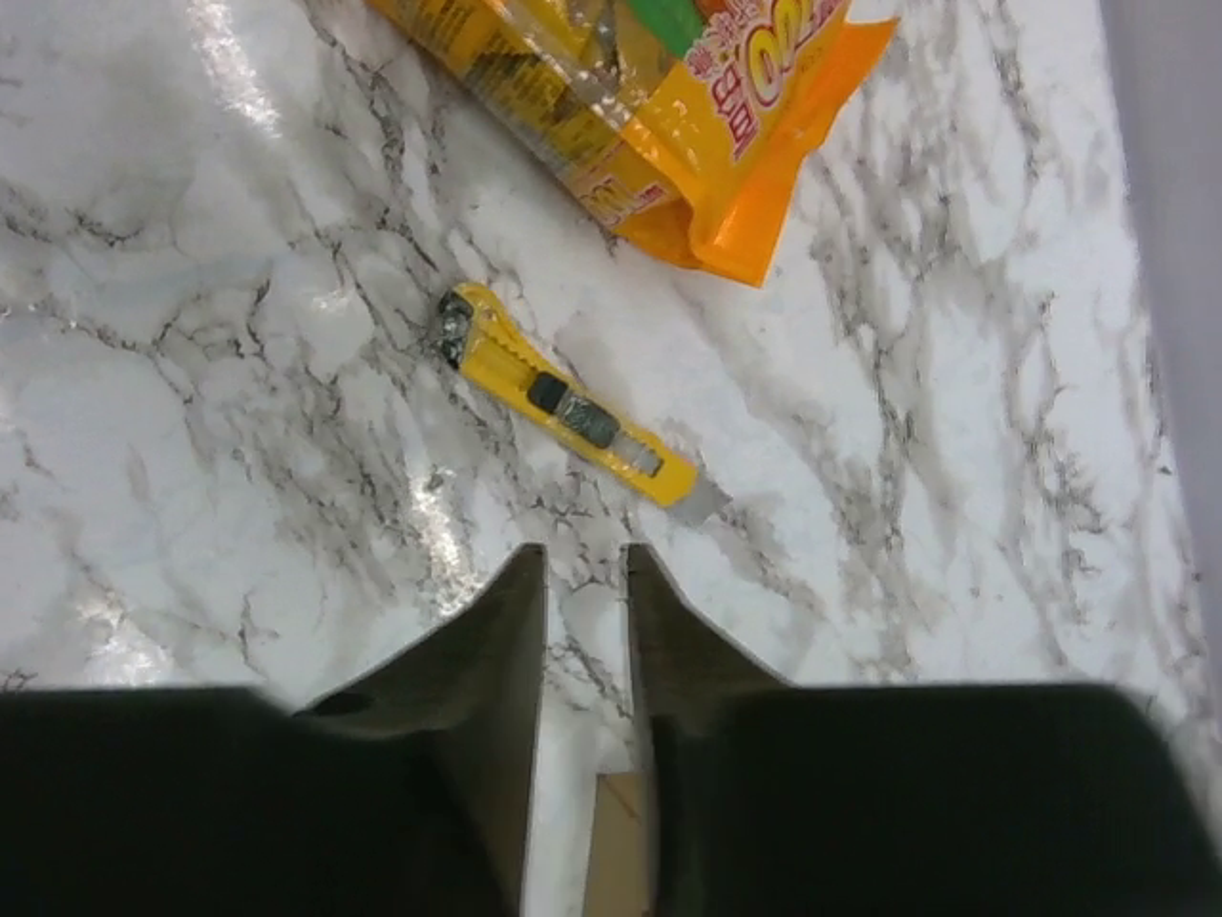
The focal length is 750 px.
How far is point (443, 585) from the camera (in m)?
0.297
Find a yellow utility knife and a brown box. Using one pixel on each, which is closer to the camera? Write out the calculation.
Yellow utility knife: pixel (478, 335), depth ≈ 28.5 cm
Brown box: pixel (617, 788), depth ≈ 32.2 cm
Compare the depths: 28.5 < 32.2
Answer: yellow utility knife
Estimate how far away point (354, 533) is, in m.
0.282
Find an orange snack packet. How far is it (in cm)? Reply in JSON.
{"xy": [676, 113], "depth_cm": 24.4}
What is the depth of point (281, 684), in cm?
27.6
